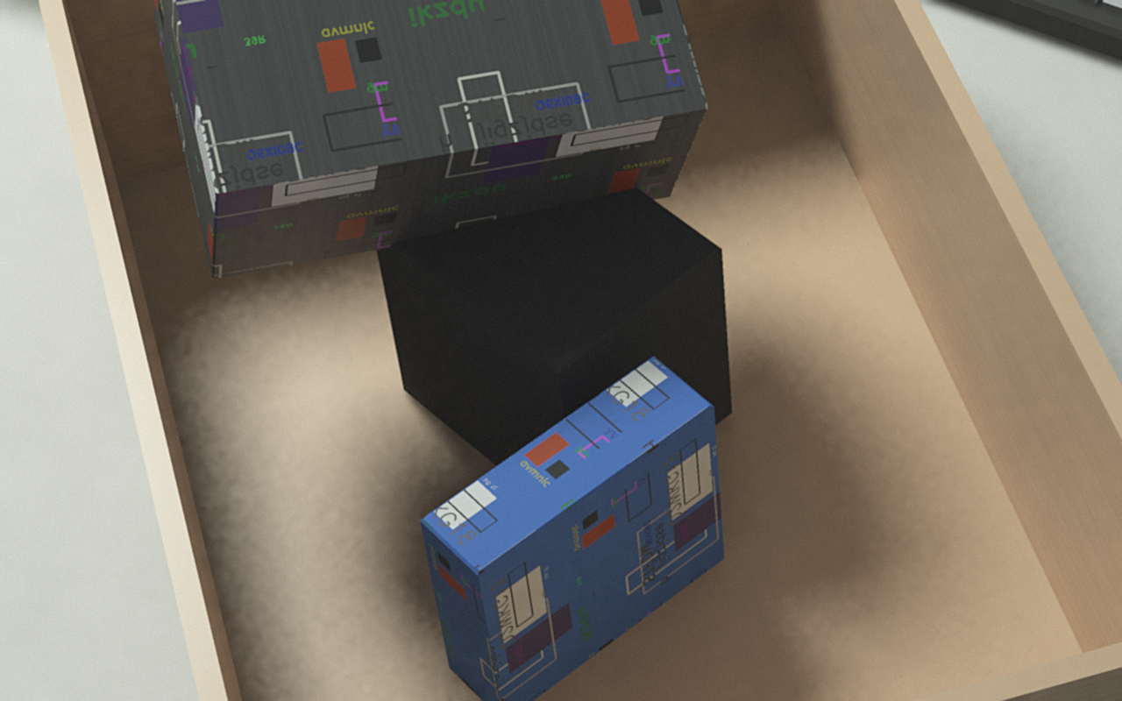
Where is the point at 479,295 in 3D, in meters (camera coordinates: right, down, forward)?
(-0.025, -0.016, 0.886)

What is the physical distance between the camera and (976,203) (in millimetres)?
868

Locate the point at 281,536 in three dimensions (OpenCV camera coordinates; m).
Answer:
(-0.089, 0.059, 0.935)

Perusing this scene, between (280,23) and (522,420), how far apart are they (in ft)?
0.477

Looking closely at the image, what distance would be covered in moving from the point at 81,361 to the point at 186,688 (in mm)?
142

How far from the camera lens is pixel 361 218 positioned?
2.880 feet

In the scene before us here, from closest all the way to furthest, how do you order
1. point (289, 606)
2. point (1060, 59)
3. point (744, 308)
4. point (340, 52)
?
1. point (340, 52)
2. point (289, 606)
3. point (744, 308)
4. point (1060, 59)

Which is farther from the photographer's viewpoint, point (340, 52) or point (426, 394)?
point (426, 394)

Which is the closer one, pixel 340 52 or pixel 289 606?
pixel 340 52

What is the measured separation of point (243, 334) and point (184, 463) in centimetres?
6.1

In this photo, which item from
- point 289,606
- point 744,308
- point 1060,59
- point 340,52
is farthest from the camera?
point 1060,59

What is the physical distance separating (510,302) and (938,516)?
0.153 meters

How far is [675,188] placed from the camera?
1018 mm

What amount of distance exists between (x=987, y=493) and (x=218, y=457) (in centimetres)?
24.8

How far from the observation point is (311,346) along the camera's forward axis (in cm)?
98.5

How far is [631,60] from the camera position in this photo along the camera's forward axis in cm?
86.4

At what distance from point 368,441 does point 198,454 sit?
0.183 feet

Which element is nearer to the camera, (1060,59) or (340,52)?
(340,52)

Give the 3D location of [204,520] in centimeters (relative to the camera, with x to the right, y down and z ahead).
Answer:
(-11.4, 5.4, 94.1)

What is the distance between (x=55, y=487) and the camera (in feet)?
3.147

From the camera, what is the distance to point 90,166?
0.884 m

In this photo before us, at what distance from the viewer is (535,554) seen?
0.838 metres

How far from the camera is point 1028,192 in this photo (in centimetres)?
100.7
